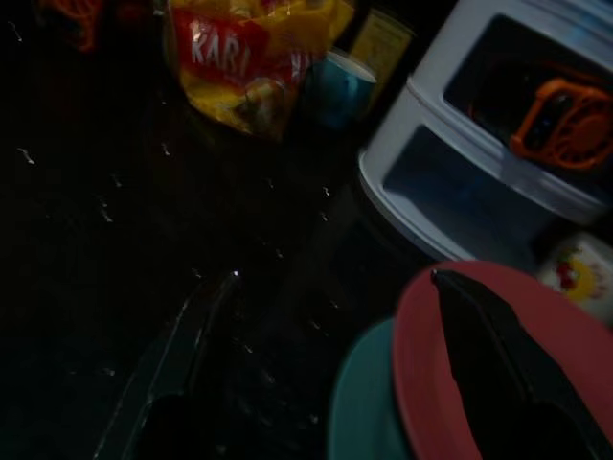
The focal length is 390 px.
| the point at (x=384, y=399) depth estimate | 19.4 centimetres. |
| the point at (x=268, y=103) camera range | 37.3 centimetres. |
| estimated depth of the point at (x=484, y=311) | 8.3 centimetres. |
